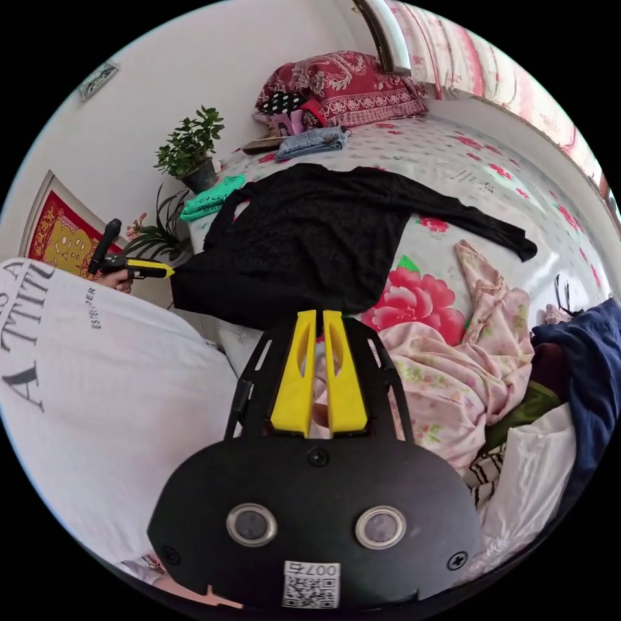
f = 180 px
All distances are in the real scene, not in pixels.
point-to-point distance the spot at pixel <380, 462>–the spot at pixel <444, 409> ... 242 millimeters
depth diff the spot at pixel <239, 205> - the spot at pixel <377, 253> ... 297 millimeters
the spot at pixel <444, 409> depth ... 194 millimeters
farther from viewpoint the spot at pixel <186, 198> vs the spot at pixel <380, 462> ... The spot at pixel <186, 198>
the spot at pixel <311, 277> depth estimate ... 458 millimeters
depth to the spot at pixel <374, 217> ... 482 millimeters
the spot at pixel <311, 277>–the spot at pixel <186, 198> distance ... 1478 millimeters
